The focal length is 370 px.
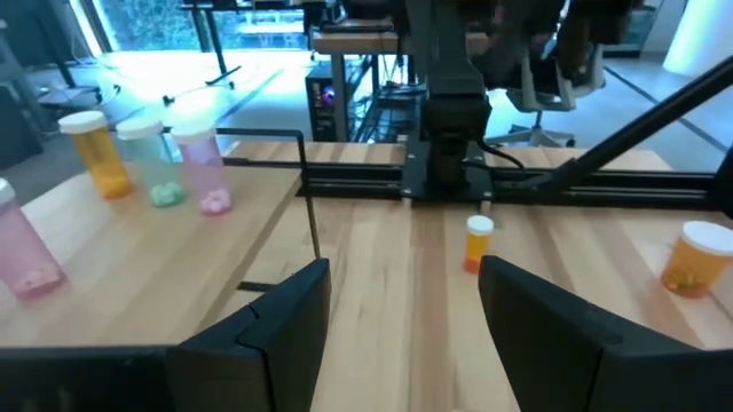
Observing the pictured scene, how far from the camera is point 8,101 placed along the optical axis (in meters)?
2.476

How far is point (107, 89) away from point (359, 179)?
4166 millimetres

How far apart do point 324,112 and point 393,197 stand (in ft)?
6.807

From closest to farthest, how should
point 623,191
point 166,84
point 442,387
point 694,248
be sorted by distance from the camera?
point 442,387, point 694,248, point 623,191, point 166,84

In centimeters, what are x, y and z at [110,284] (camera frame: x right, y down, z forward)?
(-14.7, 4.2, 20.7)

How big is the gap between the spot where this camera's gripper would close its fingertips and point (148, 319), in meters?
0.149

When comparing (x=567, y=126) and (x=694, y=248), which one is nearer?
(x=694, y=248)

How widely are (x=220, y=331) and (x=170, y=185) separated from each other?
238 mm

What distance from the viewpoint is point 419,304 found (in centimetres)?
37.5

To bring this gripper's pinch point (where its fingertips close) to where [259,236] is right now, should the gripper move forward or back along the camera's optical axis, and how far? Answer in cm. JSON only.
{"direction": "forward", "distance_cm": 13.3}

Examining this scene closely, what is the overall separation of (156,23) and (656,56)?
18.351 feet

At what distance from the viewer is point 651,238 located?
1.460 feet

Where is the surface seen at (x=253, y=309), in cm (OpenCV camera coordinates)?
(-2.3, 2.0, 7.2)

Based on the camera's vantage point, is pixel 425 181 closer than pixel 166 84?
Yes

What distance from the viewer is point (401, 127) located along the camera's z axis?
8.499ft

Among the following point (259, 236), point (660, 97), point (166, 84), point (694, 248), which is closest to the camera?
point (259, 236)

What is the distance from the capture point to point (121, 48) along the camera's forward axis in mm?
4279

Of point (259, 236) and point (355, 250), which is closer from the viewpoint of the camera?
point (259, 236)

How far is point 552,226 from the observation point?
1.547ft

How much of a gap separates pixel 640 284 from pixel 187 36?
16.202 ft

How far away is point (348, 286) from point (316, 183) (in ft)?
0.667

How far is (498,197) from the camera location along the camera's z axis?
1.688 feet

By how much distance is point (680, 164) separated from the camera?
2189 mm

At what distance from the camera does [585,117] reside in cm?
285.0

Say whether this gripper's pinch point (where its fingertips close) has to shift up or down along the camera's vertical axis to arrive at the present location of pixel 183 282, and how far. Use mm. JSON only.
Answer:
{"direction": "down", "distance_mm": 22}

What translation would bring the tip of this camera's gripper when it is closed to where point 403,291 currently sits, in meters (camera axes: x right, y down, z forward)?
(0.025, 0.067, 0.281)

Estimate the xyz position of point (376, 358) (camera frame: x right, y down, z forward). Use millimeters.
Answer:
(5, 131, 326)
